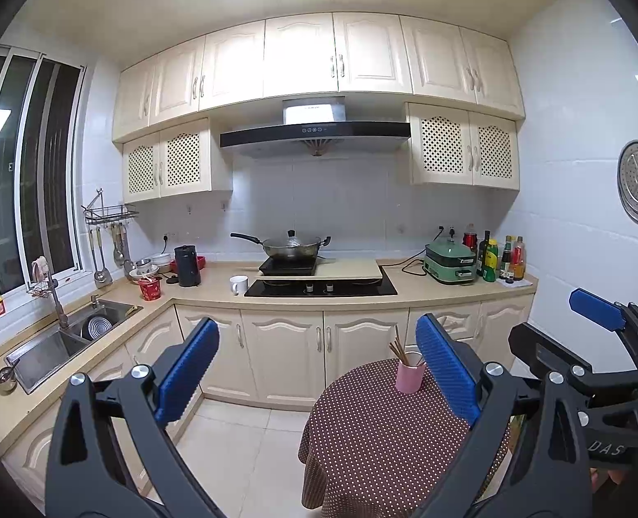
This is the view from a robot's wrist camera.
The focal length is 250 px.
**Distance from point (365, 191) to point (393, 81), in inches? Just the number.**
28.3

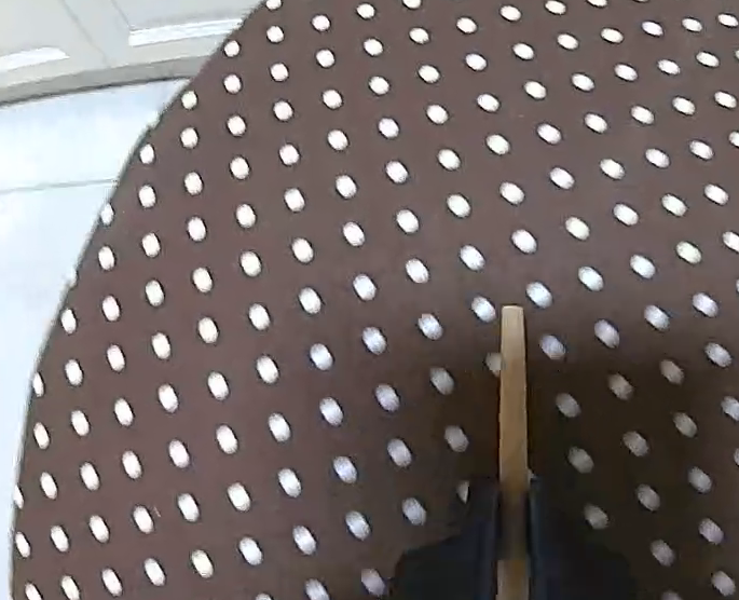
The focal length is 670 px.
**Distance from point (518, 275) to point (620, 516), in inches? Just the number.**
2.1

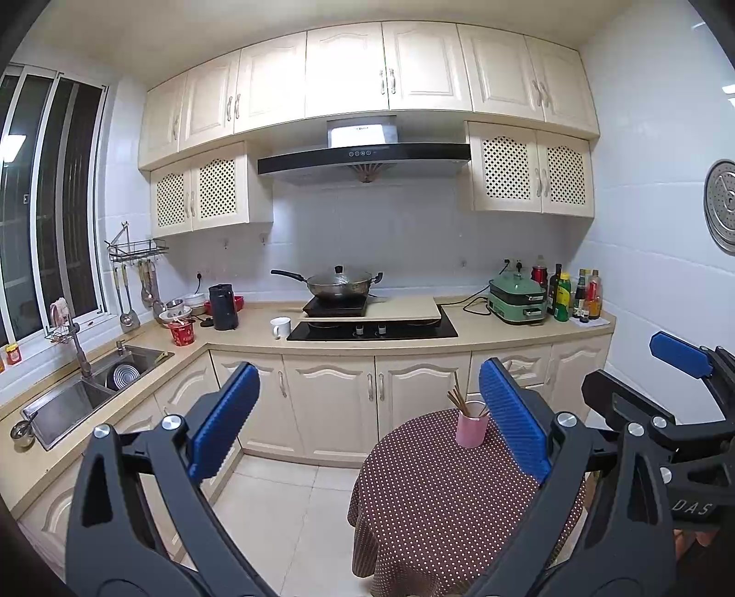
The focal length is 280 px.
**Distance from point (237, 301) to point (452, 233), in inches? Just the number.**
53.6

